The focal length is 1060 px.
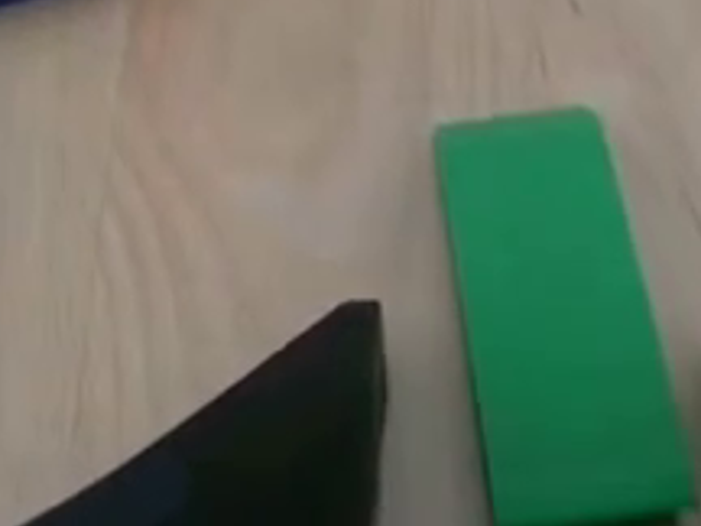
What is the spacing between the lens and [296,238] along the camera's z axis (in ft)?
0.396

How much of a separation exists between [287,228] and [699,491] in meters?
0.052

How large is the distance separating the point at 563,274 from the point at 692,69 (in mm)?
34

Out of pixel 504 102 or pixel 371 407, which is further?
pixel 504 102

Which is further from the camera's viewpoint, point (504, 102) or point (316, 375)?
point (504, 102)

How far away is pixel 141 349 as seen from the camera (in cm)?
11.7

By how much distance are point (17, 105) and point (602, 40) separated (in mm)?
73

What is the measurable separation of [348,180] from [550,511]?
0.044 meters

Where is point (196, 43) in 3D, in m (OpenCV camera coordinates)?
(-0.019, -0.028, 0.134)

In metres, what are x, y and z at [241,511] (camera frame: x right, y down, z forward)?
(-0.006, 0.015, 0.066)

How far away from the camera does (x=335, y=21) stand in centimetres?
13.3

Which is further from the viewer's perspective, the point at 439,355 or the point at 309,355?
the point at 439,355

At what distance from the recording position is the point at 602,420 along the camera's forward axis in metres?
0.105

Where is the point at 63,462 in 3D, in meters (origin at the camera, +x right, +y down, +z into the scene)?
(-0.029, 0.020, 0.113)

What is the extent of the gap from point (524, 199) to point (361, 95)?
0.082 ft

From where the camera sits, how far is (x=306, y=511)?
7.5cm

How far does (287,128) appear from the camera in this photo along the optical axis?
12.7 cm

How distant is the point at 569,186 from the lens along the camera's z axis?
117 millimetres

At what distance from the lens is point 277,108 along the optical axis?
0.128 metres

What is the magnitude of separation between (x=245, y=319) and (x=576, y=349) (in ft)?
0.117

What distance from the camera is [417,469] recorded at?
0.108 metres
